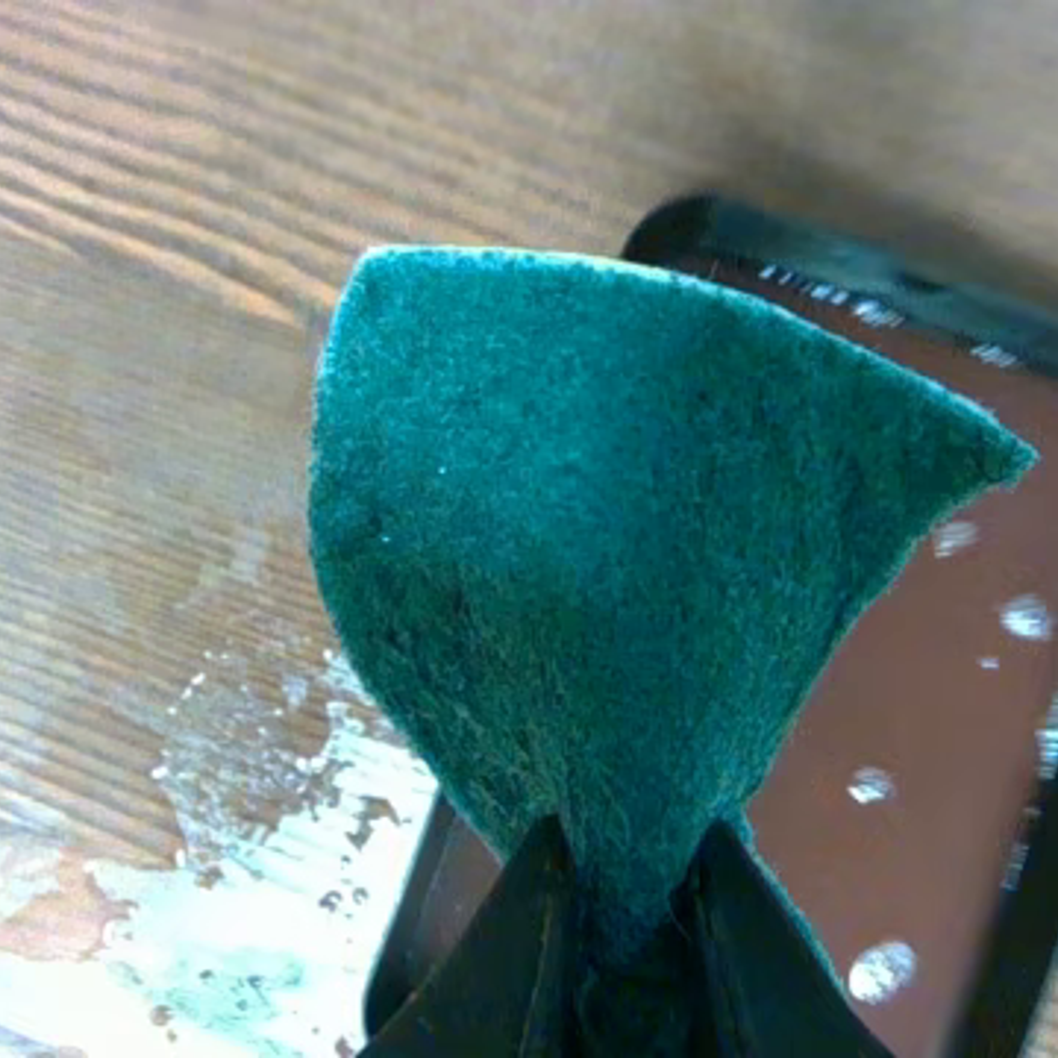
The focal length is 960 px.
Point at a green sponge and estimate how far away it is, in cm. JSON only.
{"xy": [633, 480], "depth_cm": 8.9}
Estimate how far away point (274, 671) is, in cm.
30.7
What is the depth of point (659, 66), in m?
0.312
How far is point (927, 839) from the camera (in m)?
0.304
